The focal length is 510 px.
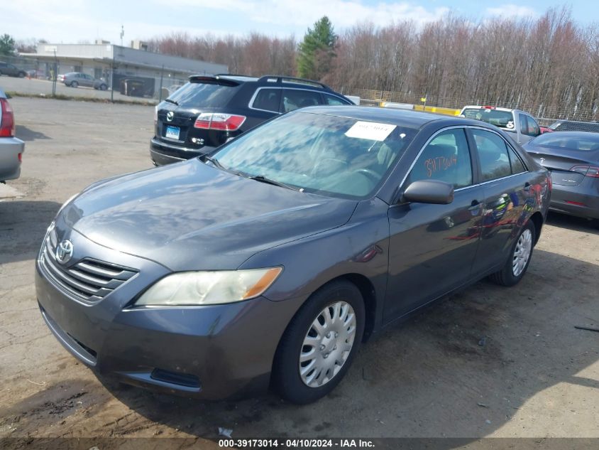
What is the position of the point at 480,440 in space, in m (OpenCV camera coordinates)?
(1.00, 1.19, 2.82)

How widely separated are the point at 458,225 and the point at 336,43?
228 ft

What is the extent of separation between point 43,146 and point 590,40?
41.8 metres

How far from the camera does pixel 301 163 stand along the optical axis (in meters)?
3.69

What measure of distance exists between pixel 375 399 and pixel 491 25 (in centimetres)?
5049

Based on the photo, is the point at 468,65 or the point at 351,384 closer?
the point at 351,384

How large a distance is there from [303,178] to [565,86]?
4405 centimetres

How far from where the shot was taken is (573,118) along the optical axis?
3639cm

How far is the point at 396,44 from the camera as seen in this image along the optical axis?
2261 inches

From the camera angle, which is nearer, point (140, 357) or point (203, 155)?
point (140, 357)

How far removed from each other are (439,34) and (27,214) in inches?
2083

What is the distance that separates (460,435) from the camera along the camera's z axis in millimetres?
2841

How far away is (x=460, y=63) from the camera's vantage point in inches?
1930

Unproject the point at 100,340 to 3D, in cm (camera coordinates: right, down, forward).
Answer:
(-96, 56, 246)

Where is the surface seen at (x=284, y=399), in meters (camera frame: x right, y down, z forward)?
(-0.08, 0.97, 2.82)

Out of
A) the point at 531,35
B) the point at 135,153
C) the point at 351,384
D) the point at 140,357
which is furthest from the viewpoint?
the point at 531,35

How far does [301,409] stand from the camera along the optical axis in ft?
9.56

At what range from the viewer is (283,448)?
2.58m

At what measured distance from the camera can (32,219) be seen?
19.1 ft

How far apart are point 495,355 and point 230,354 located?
2.33m

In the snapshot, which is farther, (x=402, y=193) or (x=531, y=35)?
(x=531, y=35)

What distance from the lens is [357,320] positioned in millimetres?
3090

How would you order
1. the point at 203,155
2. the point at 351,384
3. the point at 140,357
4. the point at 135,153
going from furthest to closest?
the point at 135,153 → the point at 203,155 → the point at 351,384 → the point at 140,357
